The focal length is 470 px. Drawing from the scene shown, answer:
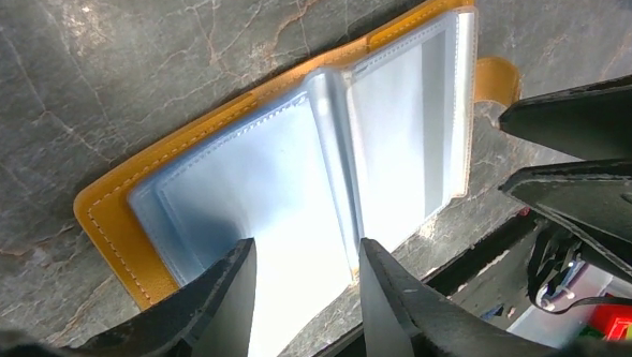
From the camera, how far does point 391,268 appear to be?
0.372 ft

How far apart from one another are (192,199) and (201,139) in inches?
0.67

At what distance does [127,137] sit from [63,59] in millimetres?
24

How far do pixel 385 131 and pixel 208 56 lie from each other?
0.073 metres

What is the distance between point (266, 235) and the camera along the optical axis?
0.505ft

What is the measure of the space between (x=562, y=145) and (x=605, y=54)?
194mm

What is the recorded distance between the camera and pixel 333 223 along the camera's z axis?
0.574 feet

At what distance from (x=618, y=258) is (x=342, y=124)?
0.111m

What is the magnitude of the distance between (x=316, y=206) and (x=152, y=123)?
0.217 ft

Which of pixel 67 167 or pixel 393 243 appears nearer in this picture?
pixel 67 167

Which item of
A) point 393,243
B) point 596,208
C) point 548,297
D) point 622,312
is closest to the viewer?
point 596,208

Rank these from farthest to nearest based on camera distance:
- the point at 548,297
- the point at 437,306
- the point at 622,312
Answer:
the point at 622,312 → the point at 548,297 → the point at 437,306

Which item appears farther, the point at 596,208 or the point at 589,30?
the point at 589,30

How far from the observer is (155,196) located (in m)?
0.122

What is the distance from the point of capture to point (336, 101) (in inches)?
5.90

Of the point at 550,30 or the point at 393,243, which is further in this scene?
the point at 550,30

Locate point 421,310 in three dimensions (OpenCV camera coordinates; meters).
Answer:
(0.020, 0.025, 0.087)

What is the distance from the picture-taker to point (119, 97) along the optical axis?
11.2 centimetres

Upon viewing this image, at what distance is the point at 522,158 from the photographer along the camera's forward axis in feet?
0.978

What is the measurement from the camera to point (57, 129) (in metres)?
0.105

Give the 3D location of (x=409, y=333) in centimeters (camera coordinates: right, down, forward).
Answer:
(1.5, 2.6, 7.6)

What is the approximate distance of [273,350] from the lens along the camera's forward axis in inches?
7.04

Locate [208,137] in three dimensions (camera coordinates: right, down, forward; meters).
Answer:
(-0.030, -0.011, 0.130)
